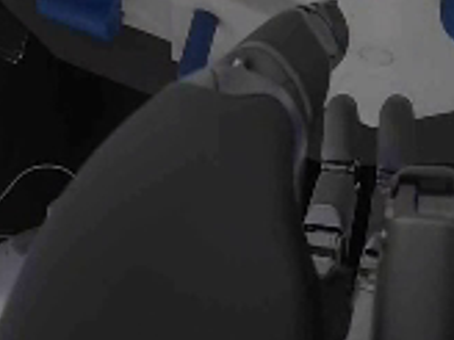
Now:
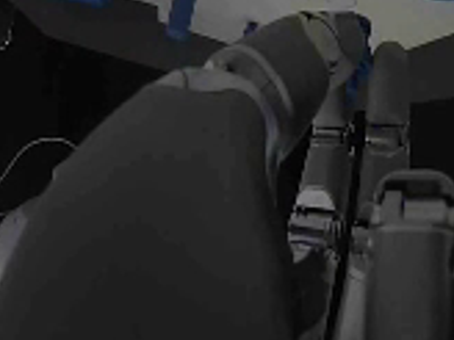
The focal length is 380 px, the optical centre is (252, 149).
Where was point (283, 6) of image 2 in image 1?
hidden
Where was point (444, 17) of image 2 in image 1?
out of view
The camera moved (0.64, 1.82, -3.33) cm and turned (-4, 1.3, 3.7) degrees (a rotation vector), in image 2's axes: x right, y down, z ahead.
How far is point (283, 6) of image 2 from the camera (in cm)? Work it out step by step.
Same point in image 1: hidden, so can't triangulate
Estimated depth ~ 27.8 cm
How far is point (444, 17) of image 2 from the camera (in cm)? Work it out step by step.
Same point in image 1: out of view, so can't triangulate
Estimated depth ~ 24.3 cm
